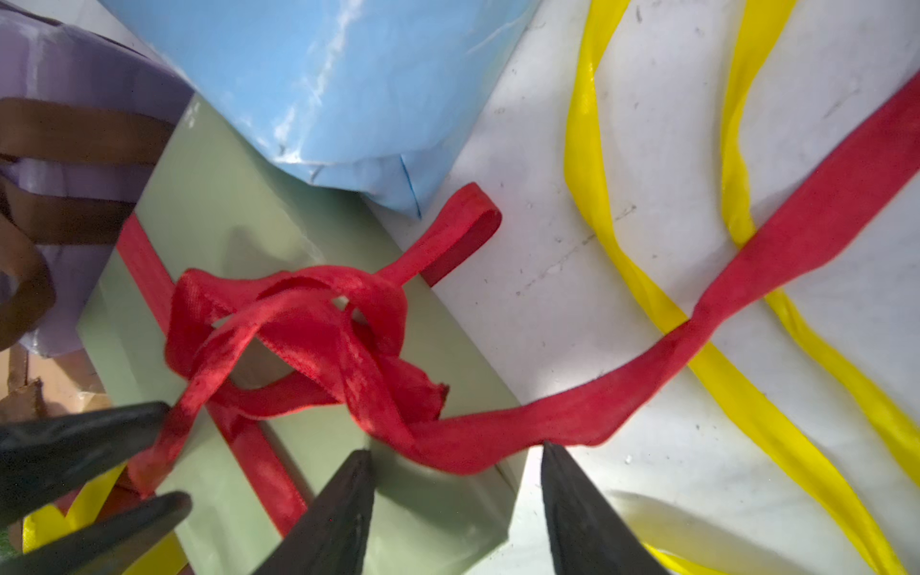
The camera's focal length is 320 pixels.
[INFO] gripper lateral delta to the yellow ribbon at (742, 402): Right 9.9 centimetres.
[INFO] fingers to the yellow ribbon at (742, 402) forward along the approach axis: 2.1 centimetres.
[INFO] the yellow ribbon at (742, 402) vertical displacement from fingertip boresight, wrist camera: Up 0.3 centimetres.
